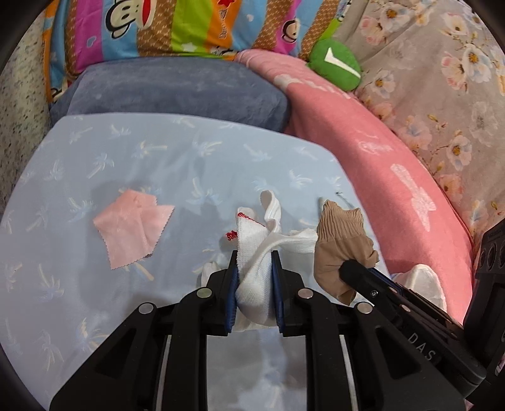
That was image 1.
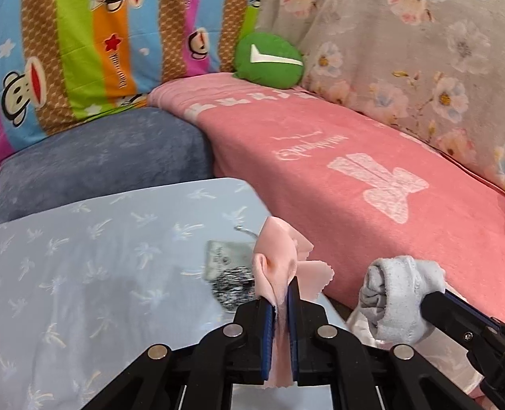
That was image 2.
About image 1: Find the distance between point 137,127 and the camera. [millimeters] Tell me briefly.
Roughly 272 millimetres from the viewpoint.
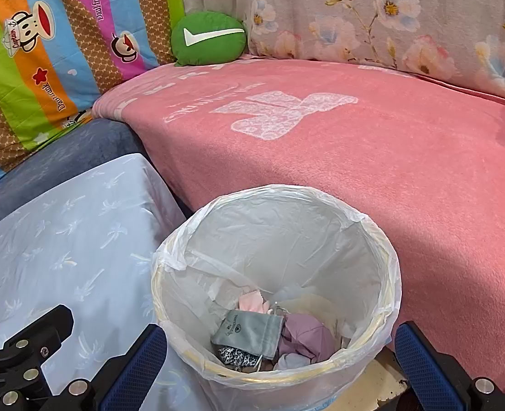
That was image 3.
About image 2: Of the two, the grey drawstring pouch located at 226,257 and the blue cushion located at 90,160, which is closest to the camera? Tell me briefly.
The grey drawstring pouch is the nearer one.
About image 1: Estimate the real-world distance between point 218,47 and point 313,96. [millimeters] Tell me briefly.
Somewhere around 496 millimetres.
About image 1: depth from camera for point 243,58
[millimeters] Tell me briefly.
Roughly 705 millimetres from the viewpoint.
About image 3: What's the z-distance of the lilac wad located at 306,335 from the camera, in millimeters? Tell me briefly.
It's about 329 millimetres away.
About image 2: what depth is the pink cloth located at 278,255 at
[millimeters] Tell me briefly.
I'd estimate 120 millimetres.
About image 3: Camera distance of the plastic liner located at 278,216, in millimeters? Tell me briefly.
384 millimetres.
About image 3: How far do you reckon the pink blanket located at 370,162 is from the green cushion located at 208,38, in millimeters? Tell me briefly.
Around 1109 millimetres, point to point.
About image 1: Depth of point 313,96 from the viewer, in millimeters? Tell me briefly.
559 millimetres.
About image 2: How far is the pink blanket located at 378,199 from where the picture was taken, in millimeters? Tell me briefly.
It's 449 millimetres away.
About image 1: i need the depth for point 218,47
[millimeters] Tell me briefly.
It's about 634 millimetres away.
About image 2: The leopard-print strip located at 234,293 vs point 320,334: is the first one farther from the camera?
yes
